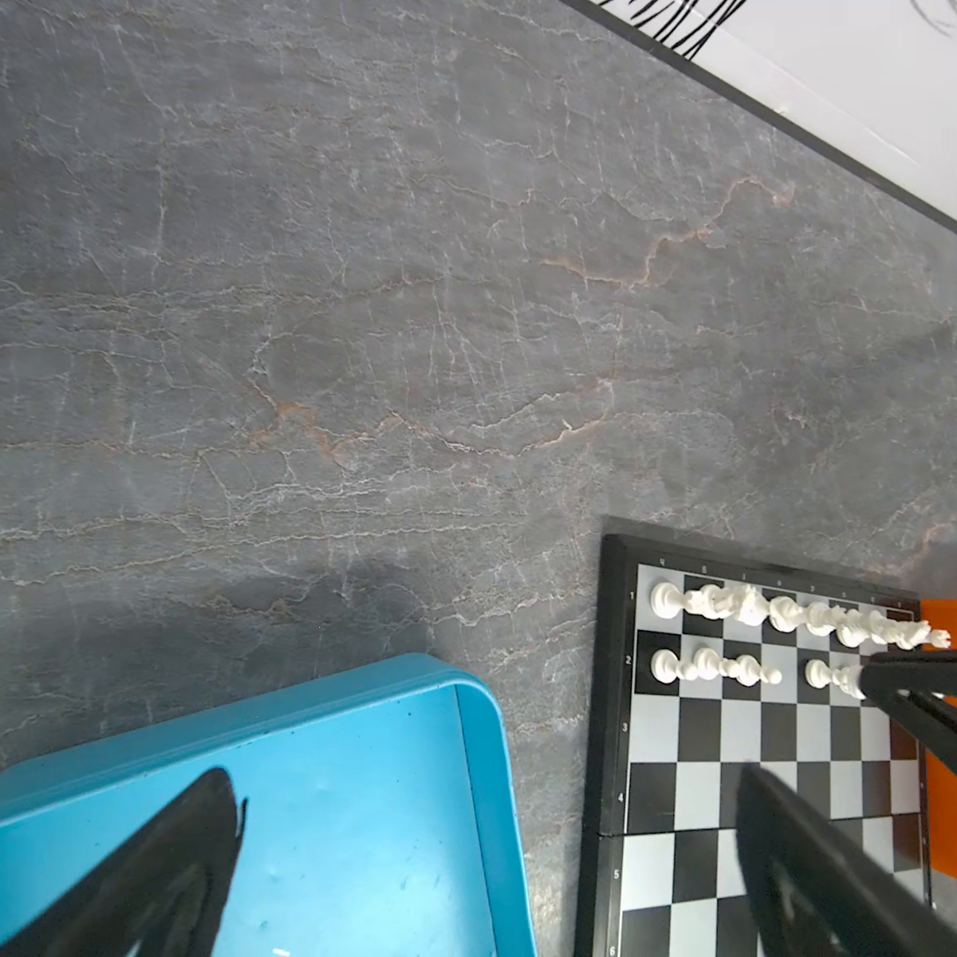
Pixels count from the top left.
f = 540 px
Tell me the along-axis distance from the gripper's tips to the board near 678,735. Ignoring sideways offset, the board near 678,735 is ahead of the fingertips along the gripper's axis by 14.1 cm.
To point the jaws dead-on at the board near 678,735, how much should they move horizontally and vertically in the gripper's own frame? In the end effector's frame, pointing the fingers straight at the board near 678,735 calls for a shift of 10.6 cm to the right and 15.6 cm down.
